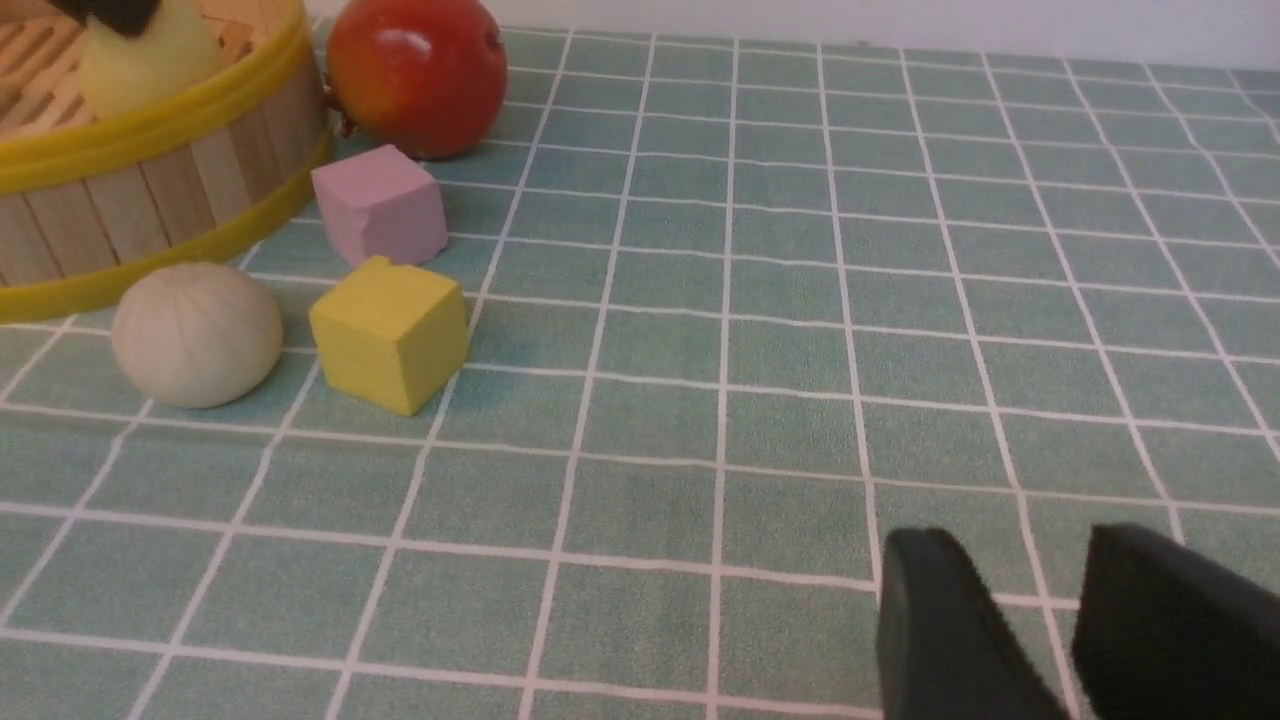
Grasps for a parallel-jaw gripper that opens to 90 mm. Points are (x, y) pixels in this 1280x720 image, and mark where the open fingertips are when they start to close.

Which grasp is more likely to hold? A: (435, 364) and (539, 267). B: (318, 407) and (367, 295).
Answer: B

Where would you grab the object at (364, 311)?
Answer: [[360, 417], [478, 321]]

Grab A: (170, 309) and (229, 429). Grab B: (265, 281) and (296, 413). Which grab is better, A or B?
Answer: A

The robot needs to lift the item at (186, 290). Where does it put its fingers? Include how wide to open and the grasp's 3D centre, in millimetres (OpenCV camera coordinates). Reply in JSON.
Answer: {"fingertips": [[108, 410], [289, 299]], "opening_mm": 71, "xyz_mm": [-155, -9, 311]}

